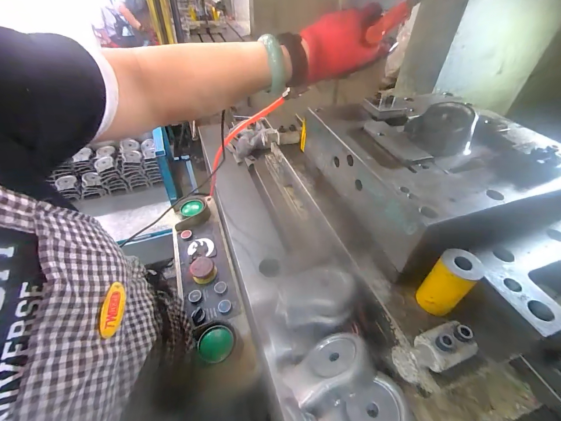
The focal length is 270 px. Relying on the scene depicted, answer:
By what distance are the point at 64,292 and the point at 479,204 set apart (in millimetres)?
485

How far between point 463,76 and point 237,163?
0.907 meters

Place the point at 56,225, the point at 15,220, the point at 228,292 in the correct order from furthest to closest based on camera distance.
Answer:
1. the point at 228,292
2. the point at 56,225
3. the point at 15,220

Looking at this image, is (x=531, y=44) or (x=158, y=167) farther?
(x=158, y=167)

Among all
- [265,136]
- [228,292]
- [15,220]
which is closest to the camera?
[15,220]

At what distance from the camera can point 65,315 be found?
21.2 cm

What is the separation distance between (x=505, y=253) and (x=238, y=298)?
50.1 cm

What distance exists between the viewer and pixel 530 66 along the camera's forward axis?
3.626 feet

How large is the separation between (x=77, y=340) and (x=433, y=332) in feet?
1.288

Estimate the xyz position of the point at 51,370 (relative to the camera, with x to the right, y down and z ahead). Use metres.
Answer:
(-0.169, 0.118, 0.200)

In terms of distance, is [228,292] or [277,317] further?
[228,292]

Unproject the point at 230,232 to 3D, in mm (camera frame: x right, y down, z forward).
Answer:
(-128, 57, 698)

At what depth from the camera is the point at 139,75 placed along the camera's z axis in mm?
279

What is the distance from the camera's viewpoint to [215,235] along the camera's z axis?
29.03 inches

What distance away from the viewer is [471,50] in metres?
0.950

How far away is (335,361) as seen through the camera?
385 mm

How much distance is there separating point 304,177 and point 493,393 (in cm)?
50.4

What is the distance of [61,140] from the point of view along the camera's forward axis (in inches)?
9.86

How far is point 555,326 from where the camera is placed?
1.084ft

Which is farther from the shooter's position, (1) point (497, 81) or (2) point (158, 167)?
(2) point (158, 167)

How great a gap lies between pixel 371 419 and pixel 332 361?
0.269ft

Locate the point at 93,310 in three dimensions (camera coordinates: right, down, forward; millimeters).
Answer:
(-163, 87, 236)

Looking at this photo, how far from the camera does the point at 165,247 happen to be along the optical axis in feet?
3.921
